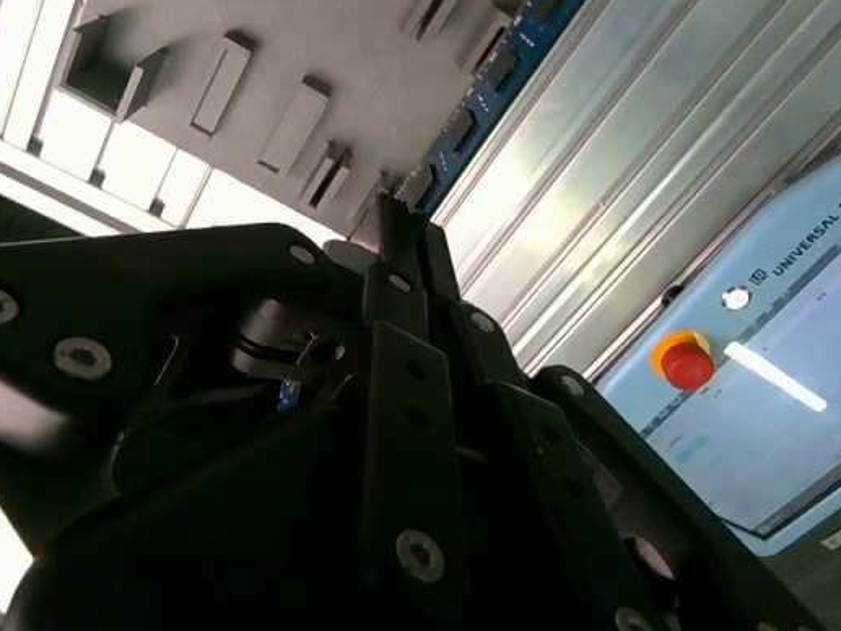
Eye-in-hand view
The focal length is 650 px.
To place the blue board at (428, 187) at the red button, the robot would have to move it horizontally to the right in the image.
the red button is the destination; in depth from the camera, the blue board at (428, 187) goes farther
